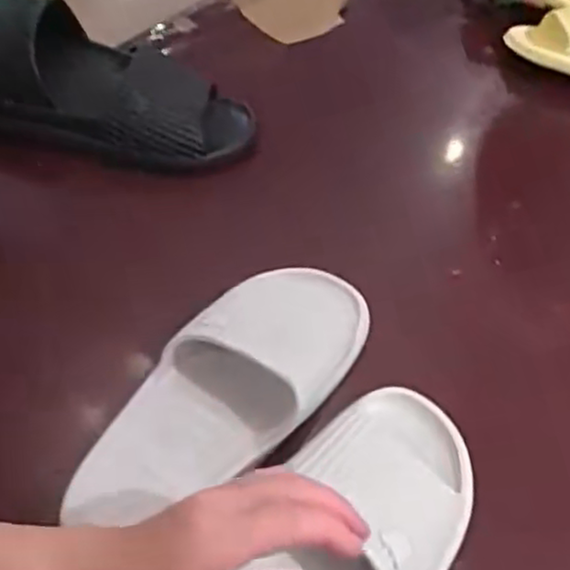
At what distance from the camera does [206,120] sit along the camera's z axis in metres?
0.688

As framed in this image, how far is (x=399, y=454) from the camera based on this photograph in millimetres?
500

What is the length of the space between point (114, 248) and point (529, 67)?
0.527 meters

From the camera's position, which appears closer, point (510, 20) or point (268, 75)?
point (268, 75)

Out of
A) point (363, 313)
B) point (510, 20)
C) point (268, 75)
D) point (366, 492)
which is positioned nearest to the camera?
point (366, 492)

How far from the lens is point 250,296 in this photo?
1.836 ft

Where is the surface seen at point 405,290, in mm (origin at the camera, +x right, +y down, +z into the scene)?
(115, 4, 704)

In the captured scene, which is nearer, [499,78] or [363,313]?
[363,313]

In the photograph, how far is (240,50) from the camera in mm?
799

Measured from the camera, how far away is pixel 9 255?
676 millimetres

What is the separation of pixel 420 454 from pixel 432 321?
0.666 ft

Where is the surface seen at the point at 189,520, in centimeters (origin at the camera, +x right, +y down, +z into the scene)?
(-4.6, 11.1, 34.6)

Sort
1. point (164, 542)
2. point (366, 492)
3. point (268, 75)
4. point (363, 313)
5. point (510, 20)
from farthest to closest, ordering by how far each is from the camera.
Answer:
point (510, 20), point (268, 75), point (363, 313), point (366, 492), point (164, 542)

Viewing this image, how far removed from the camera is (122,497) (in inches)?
19.01

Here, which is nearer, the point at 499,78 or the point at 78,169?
the point at 78,169

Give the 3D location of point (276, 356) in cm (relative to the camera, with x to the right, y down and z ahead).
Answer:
(-0.6, 4.9, 49.5)

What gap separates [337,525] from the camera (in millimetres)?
359

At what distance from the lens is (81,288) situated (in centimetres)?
71.6

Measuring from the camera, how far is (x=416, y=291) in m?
0.702

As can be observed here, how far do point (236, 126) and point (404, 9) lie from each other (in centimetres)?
36.1

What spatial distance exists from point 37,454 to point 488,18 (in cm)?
74.7

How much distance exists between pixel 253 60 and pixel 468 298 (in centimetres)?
35.0

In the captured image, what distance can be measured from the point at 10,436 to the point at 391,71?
23.52 inches
